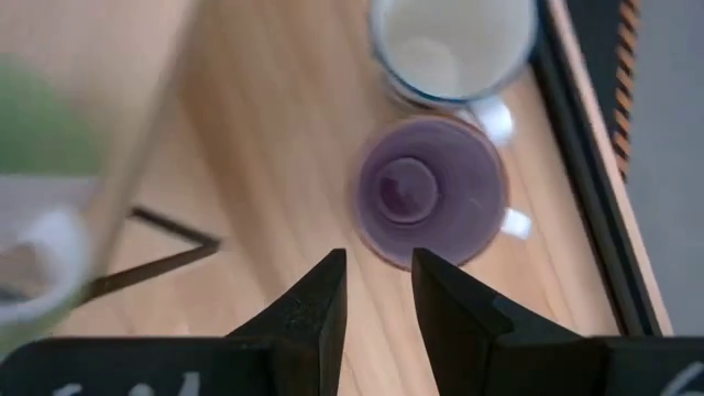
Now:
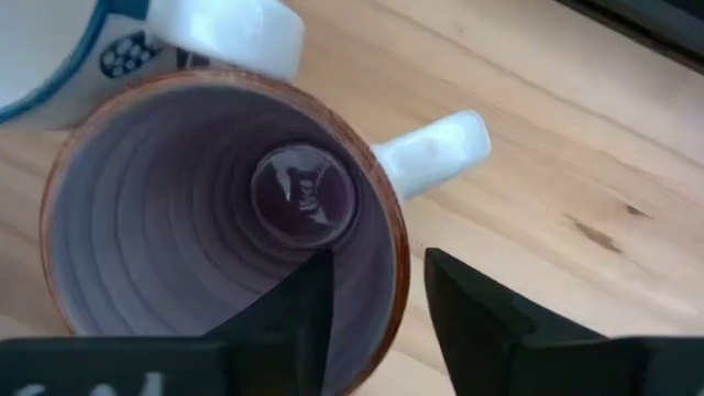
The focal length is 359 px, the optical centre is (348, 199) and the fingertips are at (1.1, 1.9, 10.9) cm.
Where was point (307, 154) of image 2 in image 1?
[419, 170]
